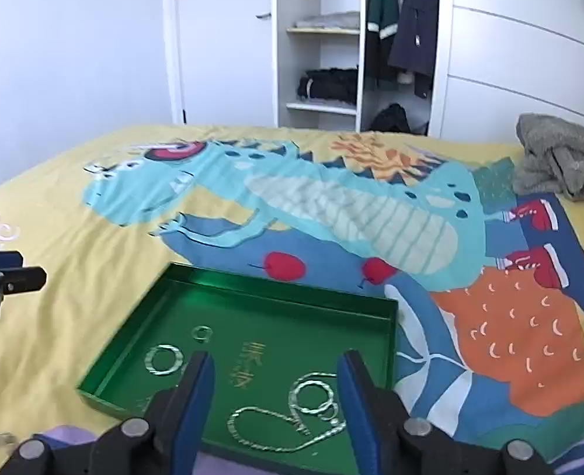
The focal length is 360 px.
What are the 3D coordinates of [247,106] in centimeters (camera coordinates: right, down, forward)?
(-29.0, -88.1, 227.3)

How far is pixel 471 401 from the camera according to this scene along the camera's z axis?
0.29 meters

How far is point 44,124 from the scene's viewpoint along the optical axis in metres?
1.59

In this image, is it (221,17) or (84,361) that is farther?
(221,17)

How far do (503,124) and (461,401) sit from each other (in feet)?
4.29

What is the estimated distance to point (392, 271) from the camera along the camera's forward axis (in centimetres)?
46.3

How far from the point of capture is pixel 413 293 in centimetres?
42.8

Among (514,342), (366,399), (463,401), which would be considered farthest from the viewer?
(514,342)

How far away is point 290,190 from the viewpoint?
716 millimetres

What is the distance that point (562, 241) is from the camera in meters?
0.46

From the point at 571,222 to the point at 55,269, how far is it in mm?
879

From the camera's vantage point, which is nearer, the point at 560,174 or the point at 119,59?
the point at 560,174

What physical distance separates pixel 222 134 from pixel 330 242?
0.74m

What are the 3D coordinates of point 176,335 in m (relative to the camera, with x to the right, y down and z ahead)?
(-0.136, 0.114, 0.395)

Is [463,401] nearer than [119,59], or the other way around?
[463,401]

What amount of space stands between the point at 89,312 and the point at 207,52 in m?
2.26

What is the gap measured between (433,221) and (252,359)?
42.1 cm

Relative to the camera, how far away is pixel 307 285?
427mm

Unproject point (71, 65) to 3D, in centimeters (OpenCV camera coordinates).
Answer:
(-126.5, -103.5, 163.2)

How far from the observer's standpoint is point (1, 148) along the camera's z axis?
4.513ft

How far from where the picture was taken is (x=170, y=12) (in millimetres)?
2098

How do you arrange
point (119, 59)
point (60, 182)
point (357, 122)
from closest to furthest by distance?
point (60, 182)
point (357, 122)
point (119, 59)

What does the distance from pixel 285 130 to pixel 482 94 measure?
813 millimetres
